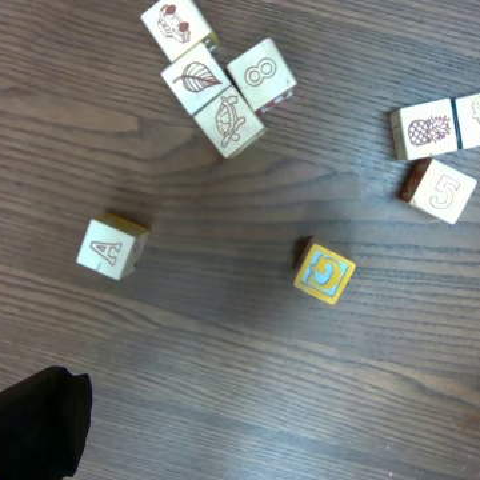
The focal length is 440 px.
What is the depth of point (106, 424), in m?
0.321
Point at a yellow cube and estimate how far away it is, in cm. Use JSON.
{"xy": [327, 268], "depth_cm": 26.5}
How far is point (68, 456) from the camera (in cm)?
9.1
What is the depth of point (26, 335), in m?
0.310
